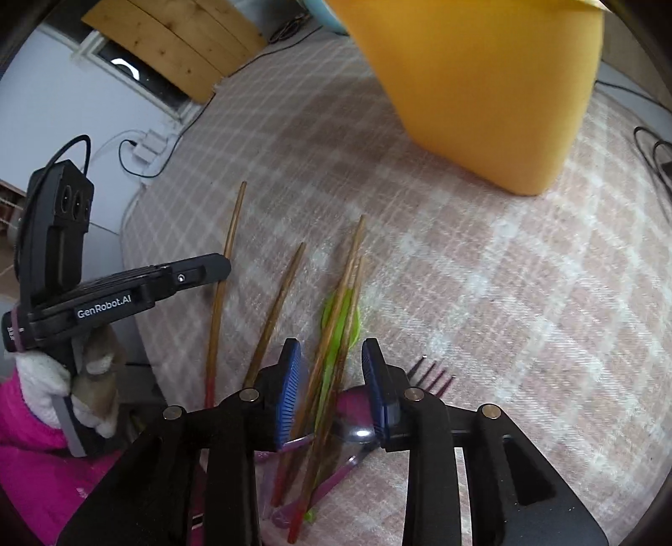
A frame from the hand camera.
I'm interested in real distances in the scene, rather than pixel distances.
Operator: distance between the spot at (x=366, y=288) and the spot at (x=434, y=213)?
Robot: About 6.3 cm, straight-line.
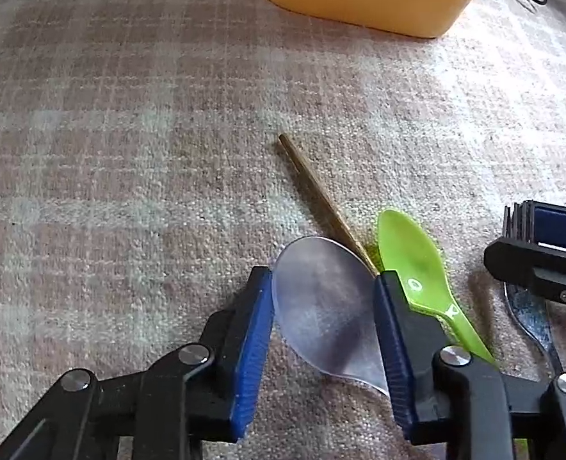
Operator: distance between the spot at (x=457, y=284) and the spot at (x=422, y=407)?
Robot: About 8.6 cm, straight-line.
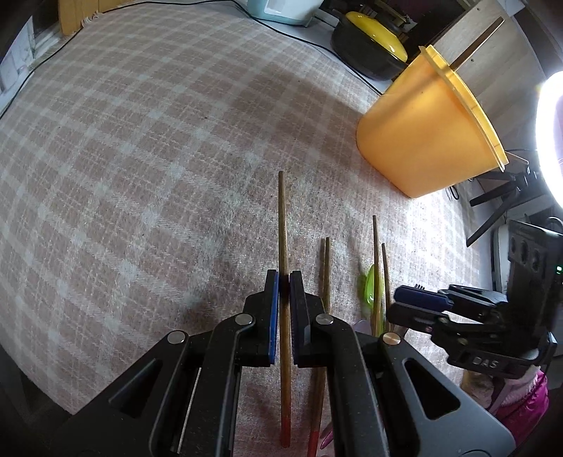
Operator: distance between the spot at (x=115, y=287) and the spot at (x=108, y=177)?
Robot: About 7.9 cm, straight-line.
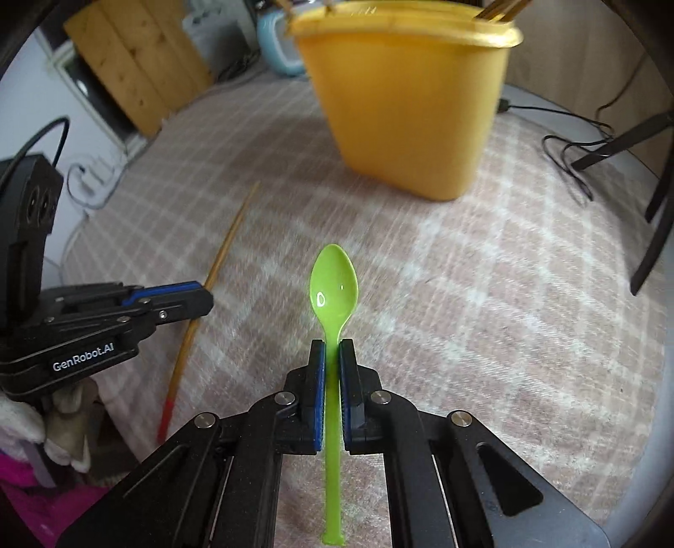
Operator: distance between the spot at (x=519, y=252) and the spot at (x=433, y=198)?
Robot: About 7.9 cm, straight-line.
